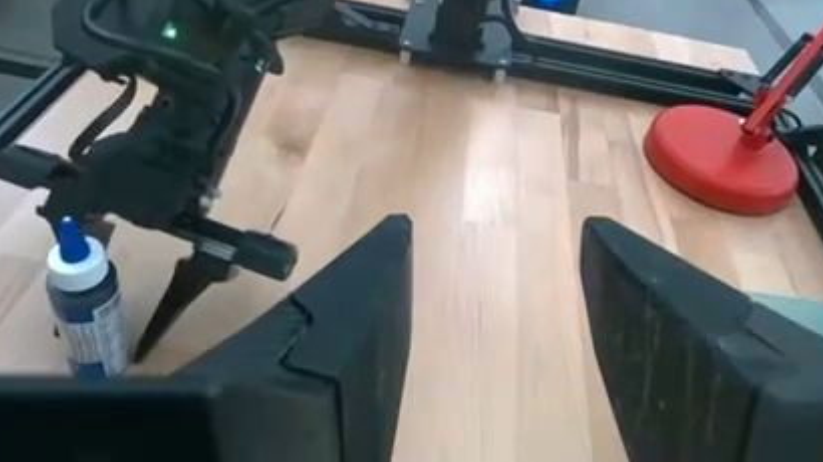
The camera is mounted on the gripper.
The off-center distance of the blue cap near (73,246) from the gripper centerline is 20 cm to the left.
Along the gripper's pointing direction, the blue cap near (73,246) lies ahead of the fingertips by 20 cm.
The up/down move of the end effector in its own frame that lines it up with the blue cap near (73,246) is 11 cm down.
